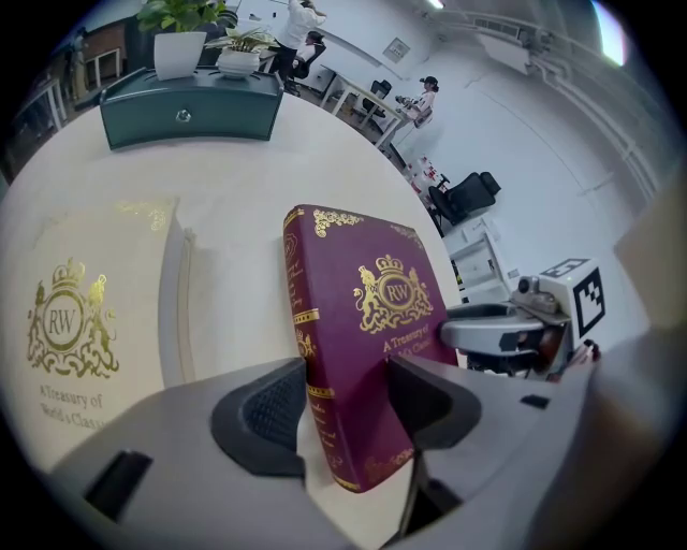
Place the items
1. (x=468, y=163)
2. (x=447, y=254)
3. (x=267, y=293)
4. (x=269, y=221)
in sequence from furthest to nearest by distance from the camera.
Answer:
1. (x=468, y=163)
2. (x=447, y=254)
3. (x=269, y=221)
4. (x=267, y=293)

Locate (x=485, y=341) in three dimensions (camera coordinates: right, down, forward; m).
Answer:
(0.117, 0.054, 0.104)

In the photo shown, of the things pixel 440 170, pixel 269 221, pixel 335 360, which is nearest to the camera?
pixel 335 360

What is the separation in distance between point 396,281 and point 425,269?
4.4 centimetres

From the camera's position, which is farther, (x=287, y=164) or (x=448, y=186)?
(x=448, y=186)

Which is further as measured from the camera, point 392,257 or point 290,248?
point 392,257

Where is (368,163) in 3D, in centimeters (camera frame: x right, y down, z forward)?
(5.4, -25.8, 32.3)

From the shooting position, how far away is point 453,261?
2049mm

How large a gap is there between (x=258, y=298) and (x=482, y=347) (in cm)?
19.2

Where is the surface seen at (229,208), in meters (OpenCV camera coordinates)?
(-0.114, -0.066, 0.131)

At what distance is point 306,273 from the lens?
0.321 ft

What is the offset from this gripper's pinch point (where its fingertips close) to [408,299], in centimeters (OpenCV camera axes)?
(4.2, -3.5, 1.2)

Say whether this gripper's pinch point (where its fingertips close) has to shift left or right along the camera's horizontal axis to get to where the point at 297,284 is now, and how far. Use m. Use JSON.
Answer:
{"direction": "left", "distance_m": 0.038}

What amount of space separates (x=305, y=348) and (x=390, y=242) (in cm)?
10.4

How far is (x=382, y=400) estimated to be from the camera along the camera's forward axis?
0.298 feet

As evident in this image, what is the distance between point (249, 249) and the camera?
0.130 metres

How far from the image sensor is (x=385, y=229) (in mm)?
135

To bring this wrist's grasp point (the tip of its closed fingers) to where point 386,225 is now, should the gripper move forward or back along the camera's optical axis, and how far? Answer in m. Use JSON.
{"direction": "forward", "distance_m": 0.028}

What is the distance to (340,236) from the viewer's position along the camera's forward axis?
11.3cm

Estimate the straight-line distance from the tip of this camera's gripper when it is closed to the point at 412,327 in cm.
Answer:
4.7

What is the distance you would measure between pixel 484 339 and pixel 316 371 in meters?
0.135

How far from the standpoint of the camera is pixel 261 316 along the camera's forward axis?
117 millimetres

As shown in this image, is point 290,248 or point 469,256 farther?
point 469,256

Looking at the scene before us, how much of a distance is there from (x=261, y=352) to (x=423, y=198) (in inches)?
103.25

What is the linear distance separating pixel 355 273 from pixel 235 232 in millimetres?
115

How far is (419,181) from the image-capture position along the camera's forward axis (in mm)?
1957

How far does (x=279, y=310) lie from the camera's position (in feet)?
0.415
